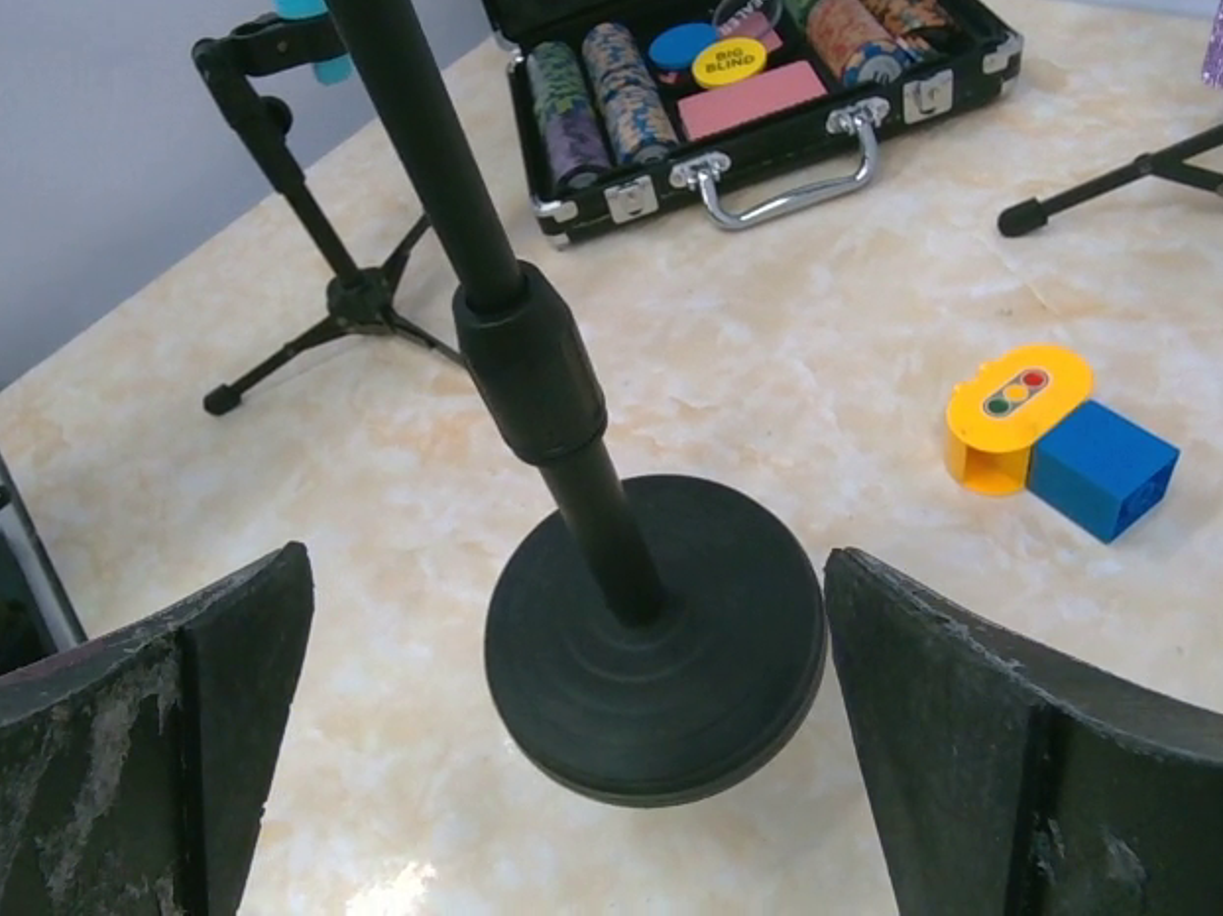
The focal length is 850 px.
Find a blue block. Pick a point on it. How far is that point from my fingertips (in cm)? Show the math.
Where the fingertips would meet: at (567, 567), depth ≈ 14.9 cm
Blue block: at (1102, 464), depth ≈ 31.6 cm
Ahead = object depth − fingertip depth = 31.6 − 14.9 = 16.7 cm
Right of the fingertips ≈ 19.6 cm
Down from the fingertips ≈ -1.5 cm
Total distance = √(ahead² + right² + down²) = √(16.7² + 19.6² + (-1.5)²) = 25.8 cm
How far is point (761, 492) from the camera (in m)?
0.39
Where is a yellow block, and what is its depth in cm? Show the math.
Pixel: (1027, 390)
Edge pixels: (958, 481), (1054, 347)
Size in the image = √((1054 − 958)² + (481 − 347)²) = 165 px
True size ≈ 6.8 cm
Distance from the camera = focal length × true size / size in the image = 850 × 6.8 / 165 = 35.0 cm
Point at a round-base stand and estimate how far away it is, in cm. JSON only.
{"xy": [649, 710], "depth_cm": 24.8}
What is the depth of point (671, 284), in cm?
49.6
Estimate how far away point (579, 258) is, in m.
0.53
